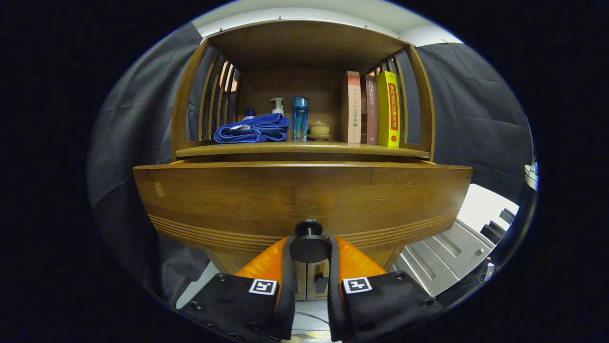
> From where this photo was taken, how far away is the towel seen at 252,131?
35.9 cm from the camera.
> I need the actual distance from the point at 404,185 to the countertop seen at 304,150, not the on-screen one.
I get 17.4 cm.
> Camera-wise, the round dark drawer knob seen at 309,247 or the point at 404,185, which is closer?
The nearer one is the round dark drawer knob seen at 309,247.
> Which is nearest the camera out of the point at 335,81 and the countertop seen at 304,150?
Closer: the countertop seen at 304,150
